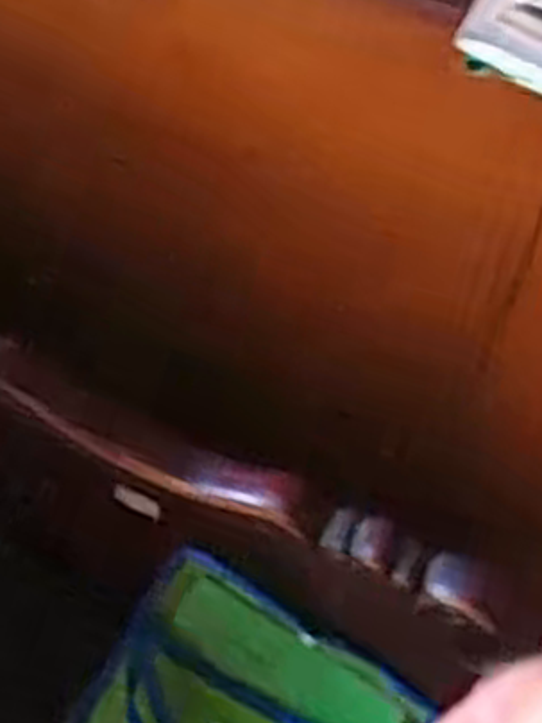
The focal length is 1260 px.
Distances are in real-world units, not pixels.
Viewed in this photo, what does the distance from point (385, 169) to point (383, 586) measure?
225 mm

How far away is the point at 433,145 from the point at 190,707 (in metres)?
0.36

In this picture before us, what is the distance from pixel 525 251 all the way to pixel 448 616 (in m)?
0.20

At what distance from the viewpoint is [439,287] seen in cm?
76.2

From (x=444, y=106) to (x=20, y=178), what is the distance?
0.27 meters

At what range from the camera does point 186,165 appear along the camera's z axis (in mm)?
750

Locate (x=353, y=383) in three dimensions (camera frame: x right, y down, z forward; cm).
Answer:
(5.2, 1.3, 82.4)

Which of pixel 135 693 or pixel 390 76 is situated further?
pixel 135 693

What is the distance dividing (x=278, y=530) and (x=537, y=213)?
0.22 m

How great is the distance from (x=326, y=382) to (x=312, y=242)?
0.347 feet

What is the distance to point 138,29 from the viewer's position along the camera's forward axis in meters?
0.69

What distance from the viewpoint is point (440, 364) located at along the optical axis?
798mm

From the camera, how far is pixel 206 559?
75.8 centimetres

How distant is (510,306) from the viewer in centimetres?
75.7

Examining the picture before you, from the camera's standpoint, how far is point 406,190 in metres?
0.72

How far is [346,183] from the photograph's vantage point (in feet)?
2.39

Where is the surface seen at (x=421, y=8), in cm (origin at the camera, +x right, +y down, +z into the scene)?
(7.6, -17.7, 62.6)

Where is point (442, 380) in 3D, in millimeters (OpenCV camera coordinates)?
(105, 10, 804)

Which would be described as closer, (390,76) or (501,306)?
(390,76)

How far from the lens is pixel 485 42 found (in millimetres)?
558
